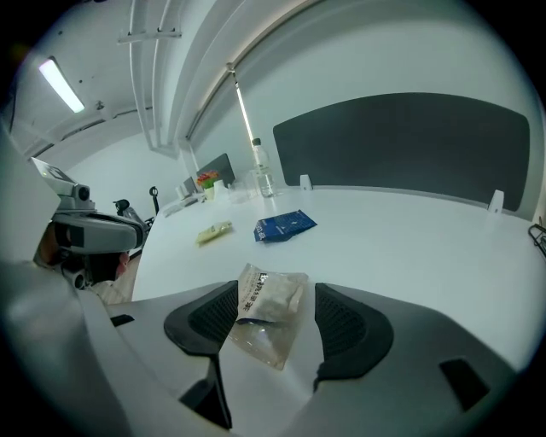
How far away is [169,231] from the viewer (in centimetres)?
45.0

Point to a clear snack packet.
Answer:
[268,311]

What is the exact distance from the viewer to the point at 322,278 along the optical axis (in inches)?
5.51

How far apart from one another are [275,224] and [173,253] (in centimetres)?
27.2

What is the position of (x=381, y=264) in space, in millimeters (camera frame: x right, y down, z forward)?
(133, 52, 128)

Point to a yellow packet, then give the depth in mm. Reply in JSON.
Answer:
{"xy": [213, 232], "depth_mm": 307}

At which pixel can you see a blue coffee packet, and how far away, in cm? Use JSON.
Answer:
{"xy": [284, 224], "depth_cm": 25.4}

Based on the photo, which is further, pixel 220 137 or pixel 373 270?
pixel 220 137

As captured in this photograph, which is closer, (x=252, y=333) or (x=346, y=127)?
(x=252, y=333)

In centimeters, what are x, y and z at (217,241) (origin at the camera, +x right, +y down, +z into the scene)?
(-13.0, 4.5, 28.5)

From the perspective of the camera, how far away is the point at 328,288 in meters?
0.080

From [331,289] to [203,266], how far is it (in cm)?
21.8

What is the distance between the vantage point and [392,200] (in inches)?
9.64

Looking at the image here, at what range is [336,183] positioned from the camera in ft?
1.221

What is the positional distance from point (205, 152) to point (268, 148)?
131.4cm

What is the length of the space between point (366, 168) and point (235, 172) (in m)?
1.265

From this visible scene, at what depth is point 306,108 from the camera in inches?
21.04

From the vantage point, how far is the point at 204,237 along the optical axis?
29.2 centimetres

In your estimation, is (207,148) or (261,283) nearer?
(261,283)

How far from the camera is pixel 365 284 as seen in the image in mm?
115
